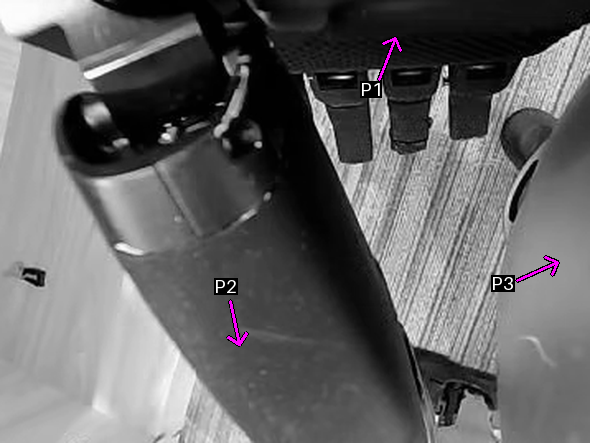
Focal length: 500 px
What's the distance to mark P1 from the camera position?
5.8 centimetres
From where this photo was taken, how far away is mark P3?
7.8 centimetres
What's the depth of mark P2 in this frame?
7.4 centimetres
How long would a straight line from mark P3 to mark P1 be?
4.7 centimetres
